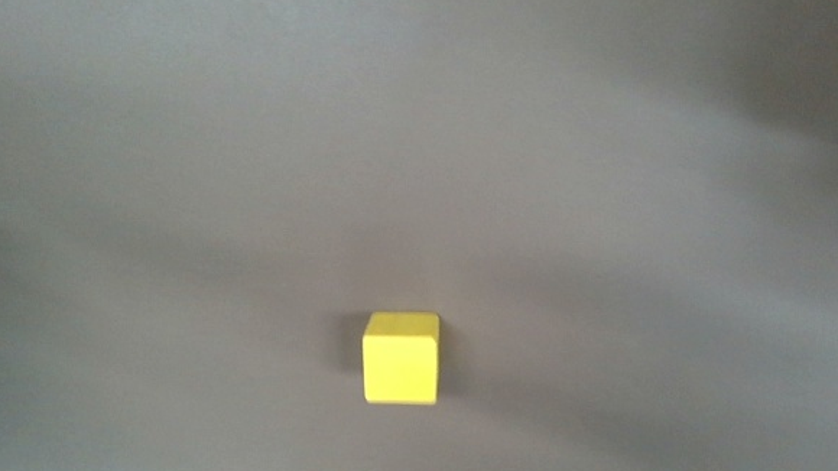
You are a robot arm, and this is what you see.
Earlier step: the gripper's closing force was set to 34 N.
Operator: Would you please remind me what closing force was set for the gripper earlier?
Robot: The gripper's closing force was set to 34 N.
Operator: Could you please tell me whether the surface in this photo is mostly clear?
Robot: Yes, most of the surface is empty.
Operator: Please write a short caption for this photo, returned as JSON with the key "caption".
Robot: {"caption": "A yellow block resting on a plain grey surface"}
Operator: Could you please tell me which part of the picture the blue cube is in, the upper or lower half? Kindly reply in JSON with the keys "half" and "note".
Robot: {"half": "lower", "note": "The cube is yellow, not blue."}
Operator: Please check if the block seen at x=402, y=357's width goes beyond 2.1 cm.
Robot: yep
